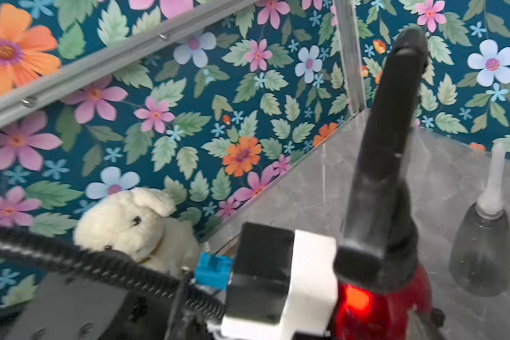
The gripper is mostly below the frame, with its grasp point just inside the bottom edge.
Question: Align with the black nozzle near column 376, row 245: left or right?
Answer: Right.

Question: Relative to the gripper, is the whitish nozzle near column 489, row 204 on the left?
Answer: No.

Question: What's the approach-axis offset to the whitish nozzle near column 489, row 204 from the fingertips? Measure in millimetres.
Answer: Approximately 271 millimetres.

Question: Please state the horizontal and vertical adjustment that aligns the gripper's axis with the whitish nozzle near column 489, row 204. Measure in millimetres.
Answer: 242 millimetres right, 147 millimetres down.

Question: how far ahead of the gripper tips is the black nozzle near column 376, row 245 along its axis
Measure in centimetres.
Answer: Approximately 0.5 centimetres.

